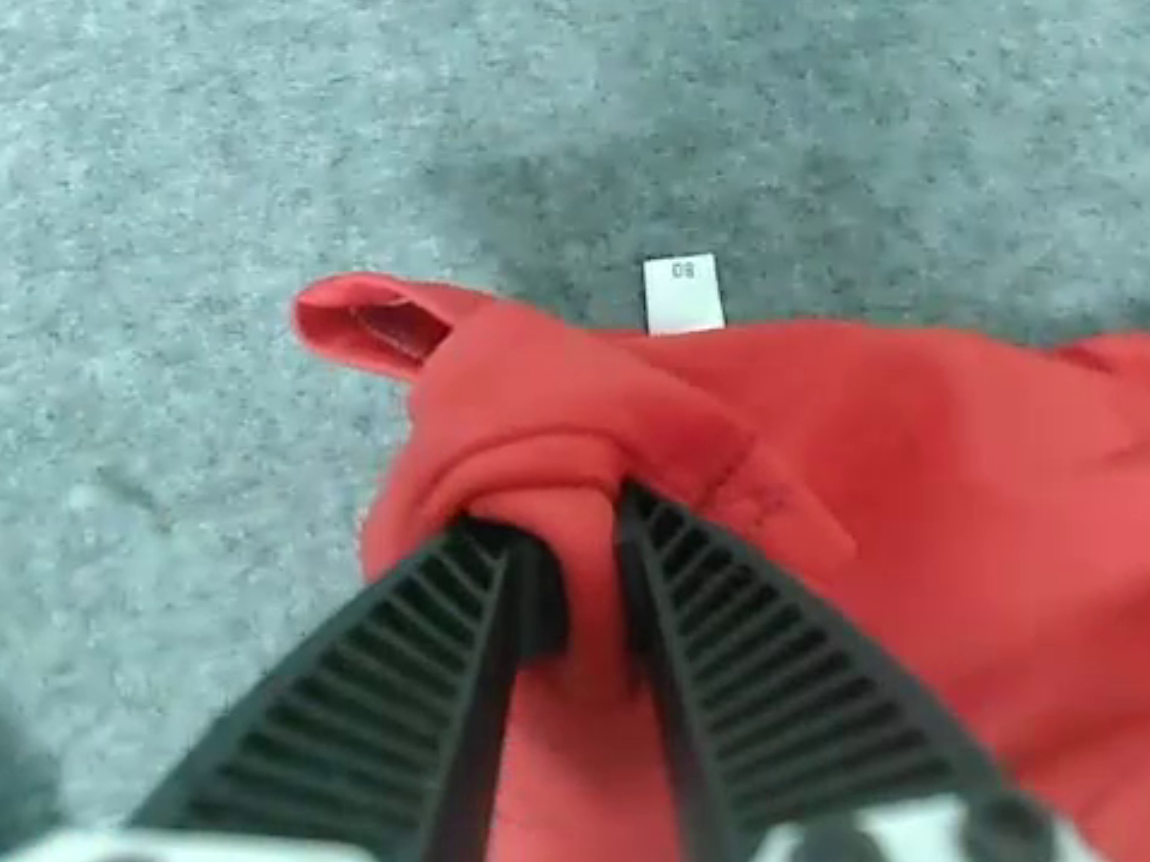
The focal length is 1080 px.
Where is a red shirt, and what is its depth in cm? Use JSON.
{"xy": [1134, 543], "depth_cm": 17.6}
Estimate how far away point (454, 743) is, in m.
0.089
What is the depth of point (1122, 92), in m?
0.214
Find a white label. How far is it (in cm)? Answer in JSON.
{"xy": [680, 282], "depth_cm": 21.3}
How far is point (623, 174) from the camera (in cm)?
21.5
